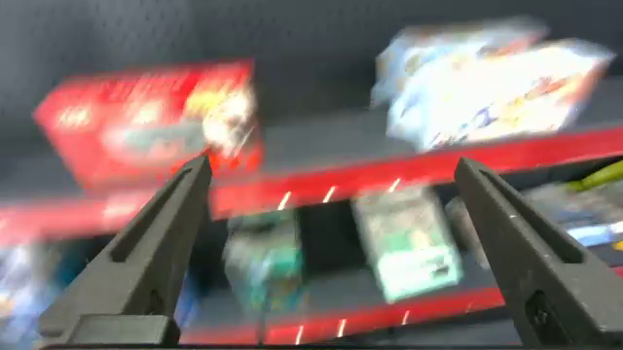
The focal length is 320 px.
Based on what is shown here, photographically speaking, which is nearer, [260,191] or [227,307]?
[260,191]

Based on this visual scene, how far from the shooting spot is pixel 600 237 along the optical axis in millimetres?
760

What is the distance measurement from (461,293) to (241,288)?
467mm

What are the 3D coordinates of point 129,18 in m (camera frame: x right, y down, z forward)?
(-0.293, -0.255, 0.504)

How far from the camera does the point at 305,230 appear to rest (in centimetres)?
87.0

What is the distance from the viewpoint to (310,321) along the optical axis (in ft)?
2.209

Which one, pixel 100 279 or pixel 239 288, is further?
pixel 239 288

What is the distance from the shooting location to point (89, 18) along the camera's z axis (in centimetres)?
50.5

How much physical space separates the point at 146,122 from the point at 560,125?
1.784 feet

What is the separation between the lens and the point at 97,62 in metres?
0.545

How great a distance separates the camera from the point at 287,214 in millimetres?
664

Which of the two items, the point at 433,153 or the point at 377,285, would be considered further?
the point at 377,285

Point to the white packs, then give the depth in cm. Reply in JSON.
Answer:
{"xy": [496, 83], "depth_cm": 40.1}

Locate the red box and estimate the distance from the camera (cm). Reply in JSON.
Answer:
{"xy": [146, 122], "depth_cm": 38.0}

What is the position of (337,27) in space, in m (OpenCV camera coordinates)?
(0.039, -0.258, 0.544)

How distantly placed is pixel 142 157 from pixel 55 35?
0.311 metres

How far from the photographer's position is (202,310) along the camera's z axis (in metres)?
0.703

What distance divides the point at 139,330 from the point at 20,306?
0.737 meters

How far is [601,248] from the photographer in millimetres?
749
